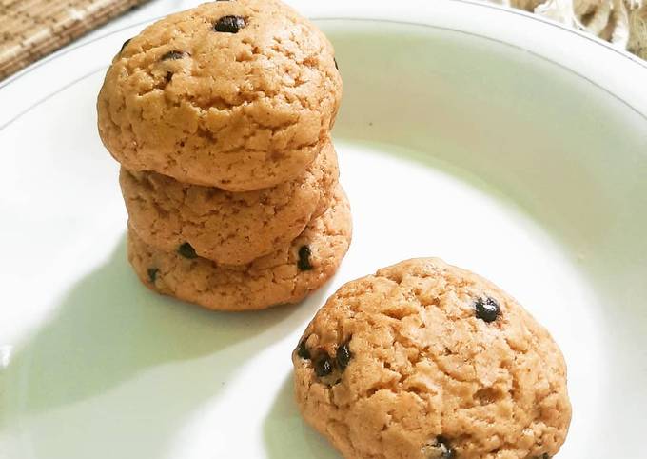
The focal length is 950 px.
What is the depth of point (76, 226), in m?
0.28
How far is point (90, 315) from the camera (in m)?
0.26
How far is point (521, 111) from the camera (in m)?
0.29
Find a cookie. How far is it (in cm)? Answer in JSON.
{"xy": [254, 275], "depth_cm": 24.8}
